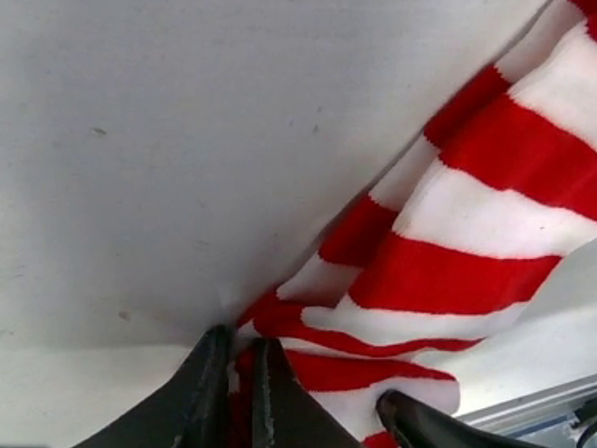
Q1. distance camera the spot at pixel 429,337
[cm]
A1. That's 15.0 cm.

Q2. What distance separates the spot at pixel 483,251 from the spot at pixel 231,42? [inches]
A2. Best guess: 2.8 in.

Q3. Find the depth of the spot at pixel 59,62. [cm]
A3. It's about 7.4 cm away.

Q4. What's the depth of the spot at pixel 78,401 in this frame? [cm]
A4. 14.8 cm from the camera.

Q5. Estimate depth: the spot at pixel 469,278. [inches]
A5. About 5.3 in from the camera.

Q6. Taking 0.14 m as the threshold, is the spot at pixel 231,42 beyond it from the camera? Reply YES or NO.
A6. NO

